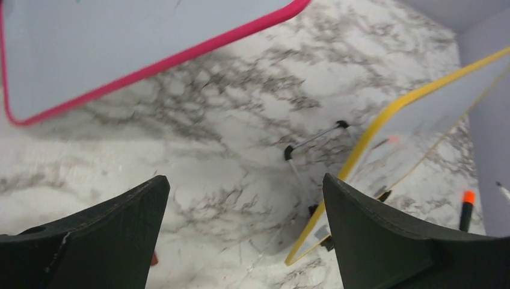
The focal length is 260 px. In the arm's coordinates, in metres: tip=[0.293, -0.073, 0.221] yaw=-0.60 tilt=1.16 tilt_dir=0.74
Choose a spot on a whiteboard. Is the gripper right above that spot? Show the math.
Whiteboard: pixel (83, 46)
Where the gripper would land: (172, 196)
Gap right in the picture ≈ -0.100 m
Gap up in the picture ≈ 0.107 m
Picture right, in the arm's axes = (cos(yaw), sin(yaw)) = (cos(-0.60), sin(-0.60)) = (0.825, -0.565)
Picture up, in the arm's axes = (-sin(yaw), cos(yaw)) = (0.565, 0.825)
Move = gap right × picture right + gap up × picture up = -0.100 × (0.825, -0.565) + 0.107 × (0.565, 0.825) = (-0.022, 0.145) m
Target = tip + move = (0.293, -0.073) + (-0.022, 0.145) = (0.271, 0.072) m
Distance to move = √((-0.022)² + 0.145²) = 0.147 m
Lined up (within 0.02 m)? 0.147 ≥ 0.02, so no
